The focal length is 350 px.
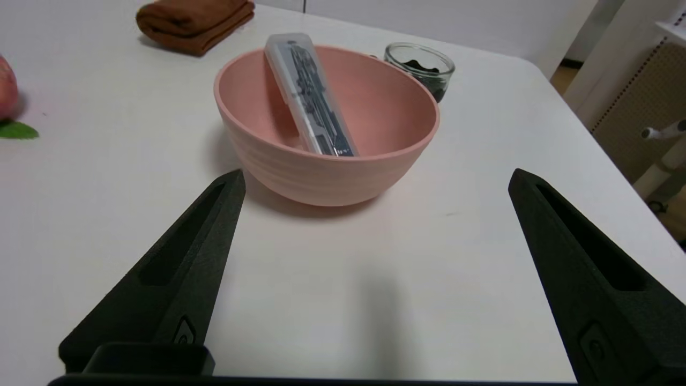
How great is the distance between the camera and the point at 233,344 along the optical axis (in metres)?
0.18

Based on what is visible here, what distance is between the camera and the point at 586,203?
12.78 inches

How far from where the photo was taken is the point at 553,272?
0.09 metres

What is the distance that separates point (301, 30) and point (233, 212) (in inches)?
18.83

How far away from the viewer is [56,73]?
33.2 cm

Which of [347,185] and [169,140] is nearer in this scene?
[347,185]

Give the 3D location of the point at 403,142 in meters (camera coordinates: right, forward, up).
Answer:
(0.046, 0.279, 0.042)

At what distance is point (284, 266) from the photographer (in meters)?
0.22

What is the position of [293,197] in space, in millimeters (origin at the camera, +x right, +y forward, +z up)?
(-34, 228, -1)

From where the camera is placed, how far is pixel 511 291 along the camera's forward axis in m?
0.24

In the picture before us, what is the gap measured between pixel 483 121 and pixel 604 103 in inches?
39.31

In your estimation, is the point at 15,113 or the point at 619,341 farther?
the point at 15,113

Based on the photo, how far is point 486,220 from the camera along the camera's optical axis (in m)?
0.28

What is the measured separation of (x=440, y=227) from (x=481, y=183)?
0.08 metres

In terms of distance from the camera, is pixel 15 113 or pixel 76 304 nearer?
pixel 76 304

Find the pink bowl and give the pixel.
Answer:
(257, 126)

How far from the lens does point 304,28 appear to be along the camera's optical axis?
1.719 ft

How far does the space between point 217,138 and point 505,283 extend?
10.15 inches
